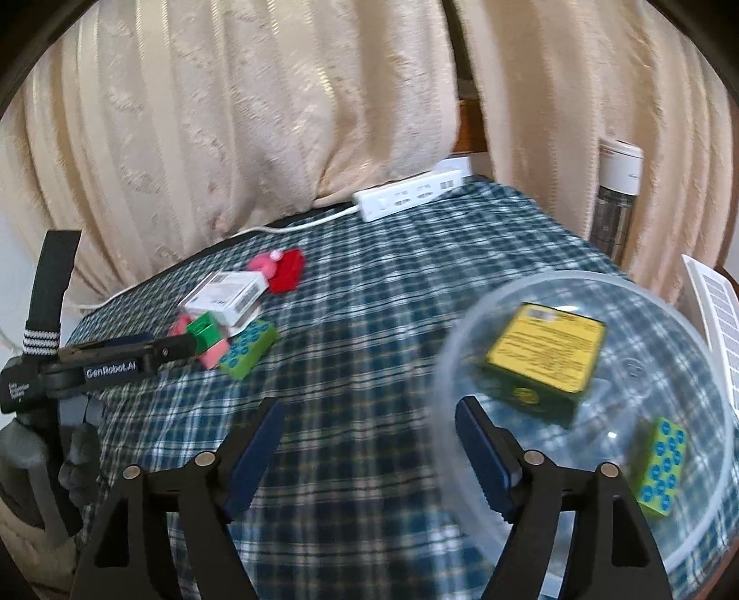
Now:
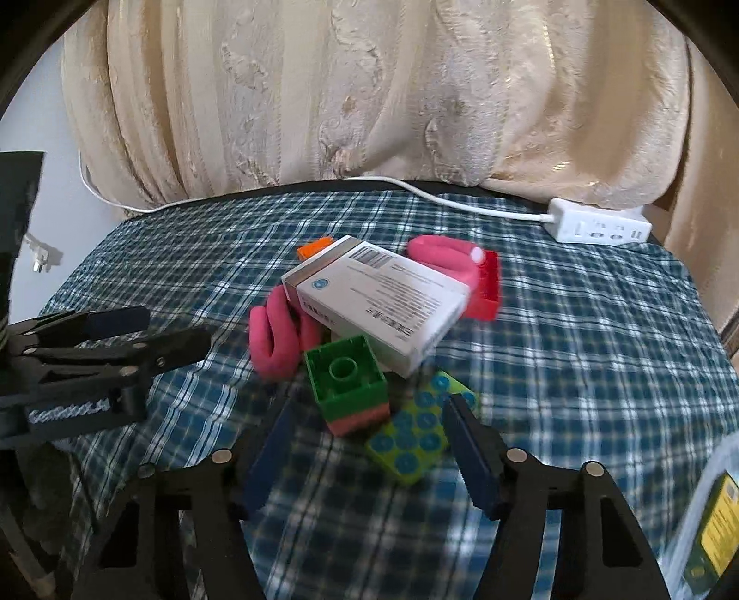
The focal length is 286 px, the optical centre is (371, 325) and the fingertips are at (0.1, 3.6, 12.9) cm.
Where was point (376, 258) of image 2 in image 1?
[221, 278]
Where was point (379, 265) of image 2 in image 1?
[221, 280]
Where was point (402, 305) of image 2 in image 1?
[226, 293]
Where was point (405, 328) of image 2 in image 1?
[224, 302]
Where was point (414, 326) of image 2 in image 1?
[229, 299]
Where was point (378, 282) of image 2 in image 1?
[218, 288]
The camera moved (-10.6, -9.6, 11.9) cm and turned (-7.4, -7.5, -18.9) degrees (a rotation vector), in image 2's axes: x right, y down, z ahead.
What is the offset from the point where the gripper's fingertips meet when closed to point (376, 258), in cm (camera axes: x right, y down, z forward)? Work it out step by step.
In image 1: (221, 278)
Lens distortion: too large to triangulate
Estimated depth ~ 18.2 cm
Right of the camera = (x - centre x) * depth / focal length = (376 - 371) * 18.2 / 286 = 0.3 cm
Down from the camera = (y - centre y) * depth / focal length = (258 - 325) * 18.2 / 286 = -4.3 cm
Offset = (right, down, depth) - fingertips = (0.3, -4.3, 18.2) - (0.1, 3.6, 12.9) = (0.2, -7.9, 5.3) cm
Is that point where the fingertips would close? no
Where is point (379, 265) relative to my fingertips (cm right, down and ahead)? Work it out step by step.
In image 1: (221, 280)
Lens distortion: too large to triangulate
Estimated depth ~ 17.6 cm
Right of the camera = (x - centre x) * depth / focal length = (379 - 371) * 17.6 / 286 = 0.5 cm
Down from the camera = (y - centre y) * depth / focal length = (265 - 325) * 17.6 / 286 = -3.7 cm
Offset = (right, down, depth) - fingertips = (0.5, -3.7, 17.6) - (0.1, 3.6, 12.9) = (0.4, -7.3, 4.7) cm
Is that point where the fingertips would close? no
